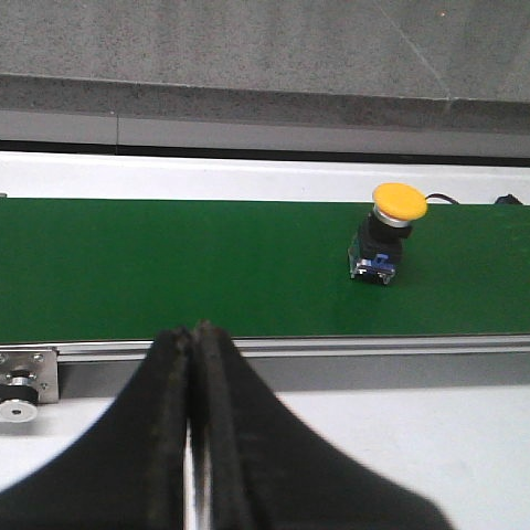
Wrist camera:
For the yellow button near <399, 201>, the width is 3.7 centimeters.
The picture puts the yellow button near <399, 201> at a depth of 40.3 centimeters.
